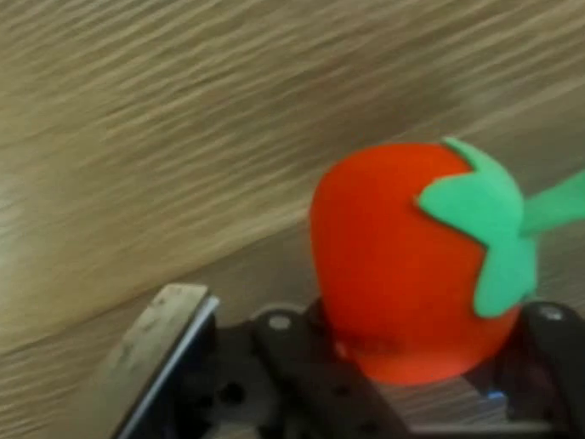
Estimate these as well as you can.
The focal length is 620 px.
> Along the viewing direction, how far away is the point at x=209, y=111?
172 mm
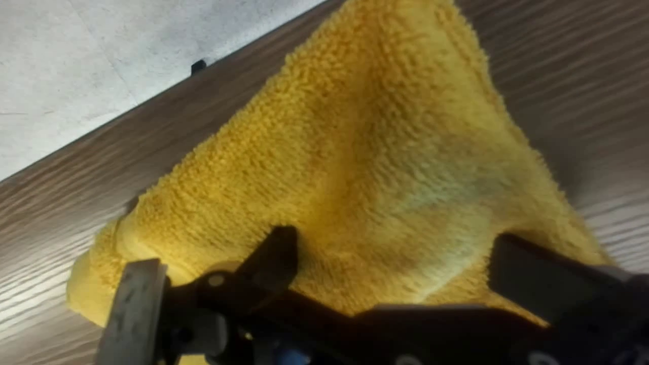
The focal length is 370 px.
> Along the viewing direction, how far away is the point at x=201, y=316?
94 mm
